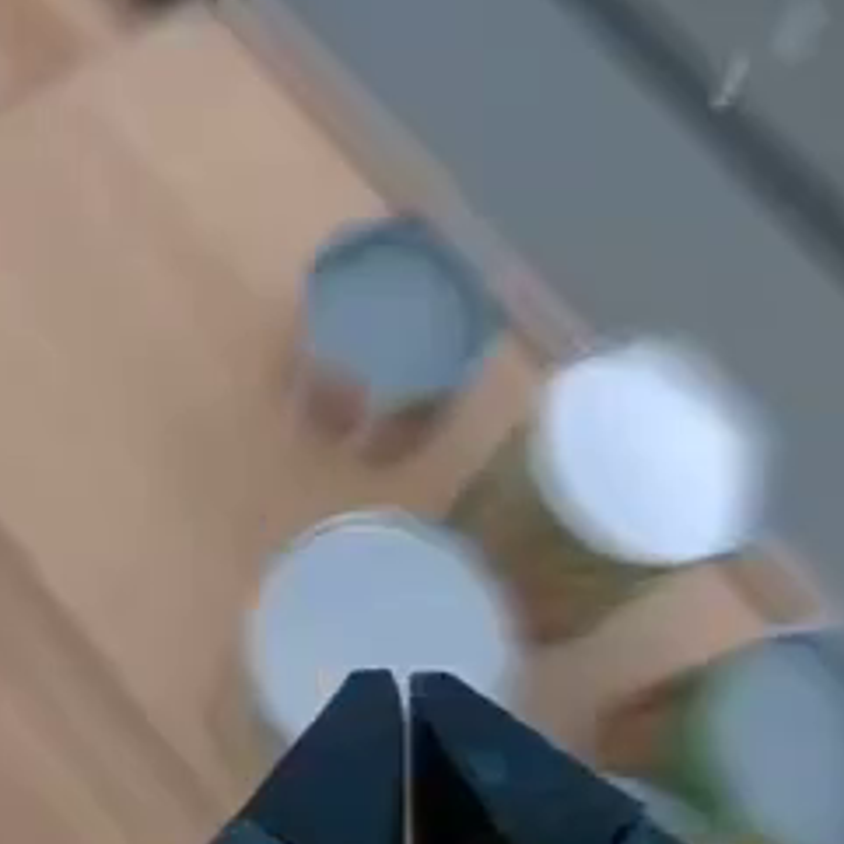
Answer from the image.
how wide is the grey-lidded can at column 397, row 313, more than 20 cm? (yes/no)
=> No
What's the camera depth reading for the grey-lidded can at column 397, row 313? A rough figure will do. Tell me briefly.
=> About 36 cm.
